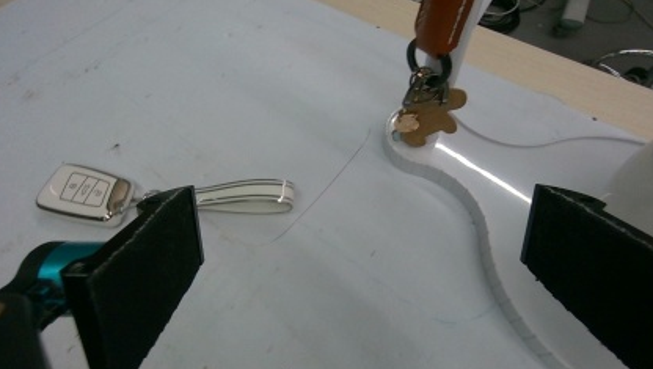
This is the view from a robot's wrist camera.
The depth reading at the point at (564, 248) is 0.081 m.
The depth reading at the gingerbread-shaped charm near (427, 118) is 0.214 m.
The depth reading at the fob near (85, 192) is 0.239 m.
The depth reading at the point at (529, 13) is 1.281 m.
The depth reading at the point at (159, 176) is 0.261 m.
